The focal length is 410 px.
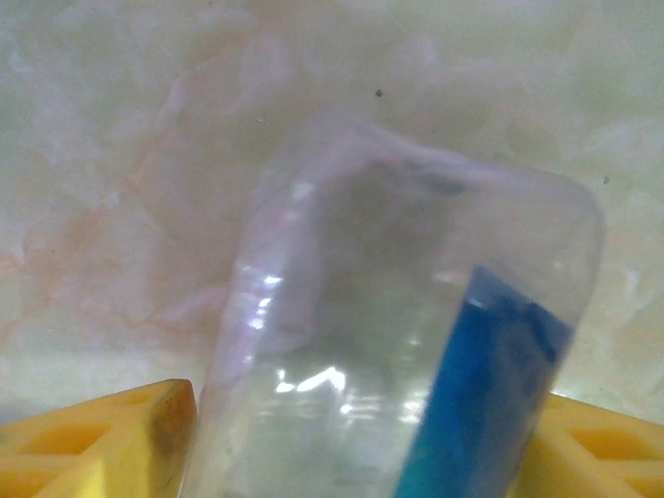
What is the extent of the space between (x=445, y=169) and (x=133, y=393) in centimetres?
8.7

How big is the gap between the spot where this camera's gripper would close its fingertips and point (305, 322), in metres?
0.020

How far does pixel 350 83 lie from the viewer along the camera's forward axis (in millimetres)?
101

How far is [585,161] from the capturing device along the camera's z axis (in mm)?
102

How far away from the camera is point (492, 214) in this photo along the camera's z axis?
105 millimetres

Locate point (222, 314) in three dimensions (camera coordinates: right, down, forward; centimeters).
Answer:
(-3.1, 1.8, 11.3)

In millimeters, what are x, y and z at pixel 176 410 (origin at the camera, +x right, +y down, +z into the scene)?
(-32, 34, 84)

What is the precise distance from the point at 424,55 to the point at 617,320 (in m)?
0.086

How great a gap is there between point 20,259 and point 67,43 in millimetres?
60

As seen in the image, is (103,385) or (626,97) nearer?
(626,97)

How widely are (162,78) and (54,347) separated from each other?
0.272ft

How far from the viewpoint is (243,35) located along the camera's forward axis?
101 mm

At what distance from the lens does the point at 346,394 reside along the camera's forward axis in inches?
4.36

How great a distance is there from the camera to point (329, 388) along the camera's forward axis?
0.364ft

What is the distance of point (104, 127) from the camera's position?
0.106 metres

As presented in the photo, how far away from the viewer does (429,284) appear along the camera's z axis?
0.107 m

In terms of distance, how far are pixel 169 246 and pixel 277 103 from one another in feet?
0.158

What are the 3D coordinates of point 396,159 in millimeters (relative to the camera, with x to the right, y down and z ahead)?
(16, -23, 104)

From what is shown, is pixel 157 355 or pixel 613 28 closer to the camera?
pixel 613 28

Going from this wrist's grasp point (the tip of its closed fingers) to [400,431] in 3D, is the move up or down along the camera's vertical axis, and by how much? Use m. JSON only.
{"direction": "down", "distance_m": 0.020}

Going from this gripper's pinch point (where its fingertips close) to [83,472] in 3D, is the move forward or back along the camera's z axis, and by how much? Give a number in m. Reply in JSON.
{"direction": "back", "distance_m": 0.040}

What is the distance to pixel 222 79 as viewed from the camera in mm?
103

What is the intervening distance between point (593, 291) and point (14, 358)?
16.5cm

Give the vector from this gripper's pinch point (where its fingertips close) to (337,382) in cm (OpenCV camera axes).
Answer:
(0.0, 0.7, 1.6)
